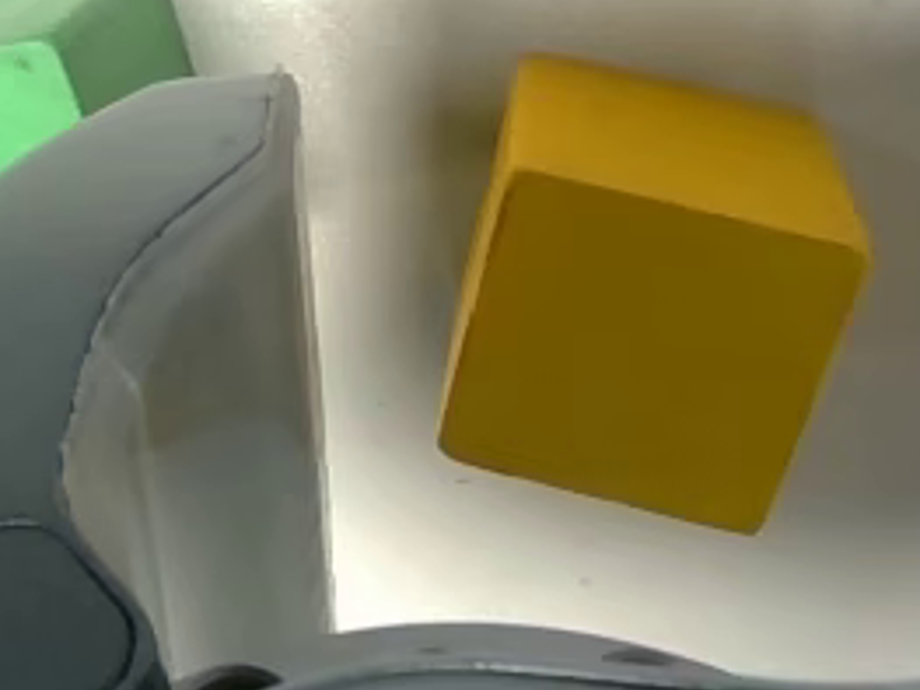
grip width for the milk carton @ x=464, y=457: Not in the image.
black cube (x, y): Not visible.
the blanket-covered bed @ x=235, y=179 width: Not found.
